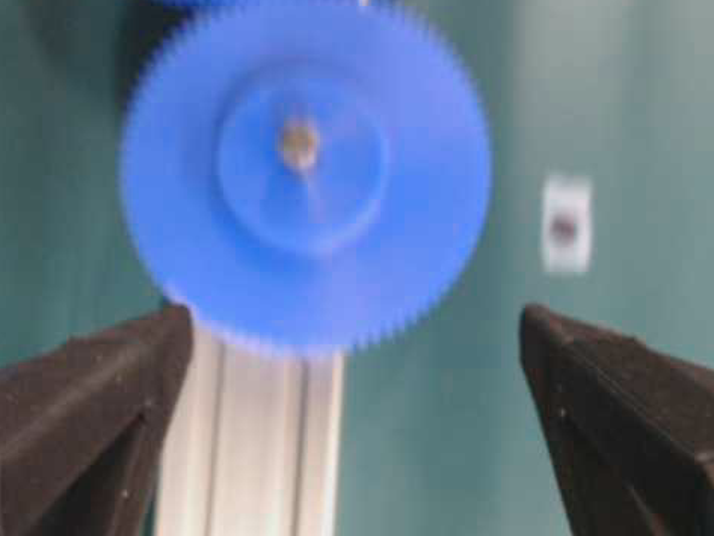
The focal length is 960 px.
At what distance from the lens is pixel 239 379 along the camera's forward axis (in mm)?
353

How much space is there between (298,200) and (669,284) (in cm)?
15.0

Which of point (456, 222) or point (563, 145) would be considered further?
point (563, 145)

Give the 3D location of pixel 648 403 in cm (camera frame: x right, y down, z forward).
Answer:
(3.4, 1.6, 11.2)

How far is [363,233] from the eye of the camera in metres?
0.309

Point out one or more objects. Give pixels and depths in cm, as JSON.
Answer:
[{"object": "small gear", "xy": [307, 177], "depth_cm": 30.4}]

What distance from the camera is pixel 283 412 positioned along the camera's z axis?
13.82 inches

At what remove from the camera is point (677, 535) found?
102 mm

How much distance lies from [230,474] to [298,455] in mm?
25

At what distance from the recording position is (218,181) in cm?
31.3

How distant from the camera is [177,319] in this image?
156 millimetres

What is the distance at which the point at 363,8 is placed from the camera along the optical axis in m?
0.322

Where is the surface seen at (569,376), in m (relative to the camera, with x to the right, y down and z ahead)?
(0.030, 0.015, 0.135)

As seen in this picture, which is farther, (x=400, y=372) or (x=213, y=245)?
(x=400, y=372)

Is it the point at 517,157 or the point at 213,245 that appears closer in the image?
the point at 213,245

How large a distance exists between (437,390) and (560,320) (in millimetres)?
209

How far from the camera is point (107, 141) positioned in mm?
375

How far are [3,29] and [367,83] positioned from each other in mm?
160
